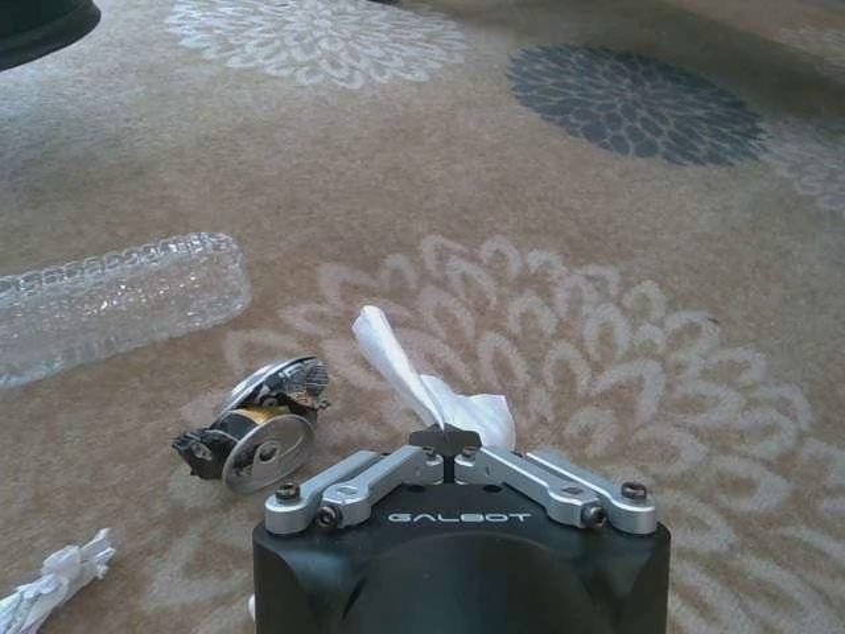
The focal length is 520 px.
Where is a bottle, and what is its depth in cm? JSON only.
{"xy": [93, 309], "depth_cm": 30.2}
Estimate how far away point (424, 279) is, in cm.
41.9
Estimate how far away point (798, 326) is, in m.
0.43
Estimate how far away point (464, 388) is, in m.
0.35
